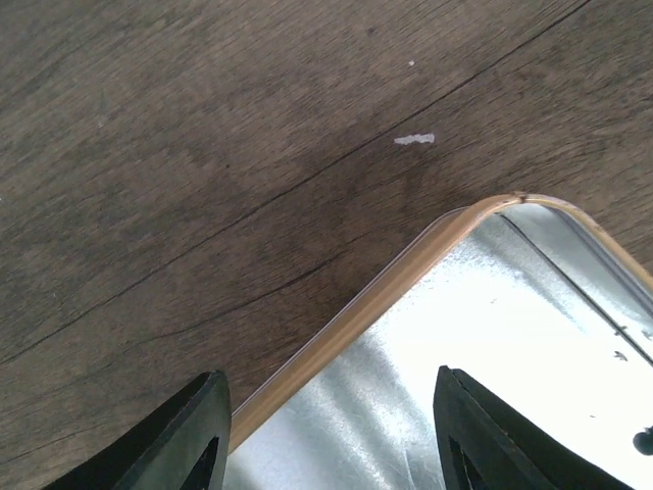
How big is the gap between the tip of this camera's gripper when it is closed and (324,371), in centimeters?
6.4

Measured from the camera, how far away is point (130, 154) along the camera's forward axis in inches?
6.54

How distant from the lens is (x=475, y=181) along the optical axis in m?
0.151

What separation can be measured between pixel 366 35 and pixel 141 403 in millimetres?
177

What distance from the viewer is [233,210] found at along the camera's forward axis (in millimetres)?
162

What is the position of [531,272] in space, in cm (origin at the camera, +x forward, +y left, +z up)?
(14.8, -7.5, -0.9)

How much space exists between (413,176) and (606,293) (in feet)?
0.273

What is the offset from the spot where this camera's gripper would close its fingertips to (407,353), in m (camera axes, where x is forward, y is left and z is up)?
(0.059, -0.029, -0.006)

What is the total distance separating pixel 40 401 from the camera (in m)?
0.174

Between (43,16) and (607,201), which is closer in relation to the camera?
(607,201)

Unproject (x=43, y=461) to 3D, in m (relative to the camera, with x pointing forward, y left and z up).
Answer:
(0.175, 0.127, -0.094)

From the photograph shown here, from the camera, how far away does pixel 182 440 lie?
0.069m

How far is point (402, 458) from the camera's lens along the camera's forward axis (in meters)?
0.156

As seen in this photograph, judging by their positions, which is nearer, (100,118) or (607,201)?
(607,201)

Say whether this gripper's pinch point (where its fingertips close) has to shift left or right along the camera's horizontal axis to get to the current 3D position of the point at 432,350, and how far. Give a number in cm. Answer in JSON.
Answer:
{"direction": "right", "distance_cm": 3.8}

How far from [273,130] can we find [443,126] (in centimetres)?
6.6

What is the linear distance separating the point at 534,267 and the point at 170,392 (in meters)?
0.154

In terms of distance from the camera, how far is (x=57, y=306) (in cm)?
17.2

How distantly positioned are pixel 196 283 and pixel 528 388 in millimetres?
136

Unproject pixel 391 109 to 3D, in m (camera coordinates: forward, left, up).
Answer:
(0.153, -0.023, 0.053)

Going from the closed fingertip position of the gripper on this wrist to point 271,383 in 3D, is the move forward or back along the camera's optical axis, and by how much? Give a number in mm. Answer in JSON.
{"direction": "forward", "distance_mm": 62}

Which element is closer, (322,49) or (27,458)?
(322,49)

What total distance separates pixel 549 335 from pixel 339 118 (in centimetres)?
11.4

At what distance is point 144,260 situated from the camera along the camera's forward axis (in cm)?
16.7

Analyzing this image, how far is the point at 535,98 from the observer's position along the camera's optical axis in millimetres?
147
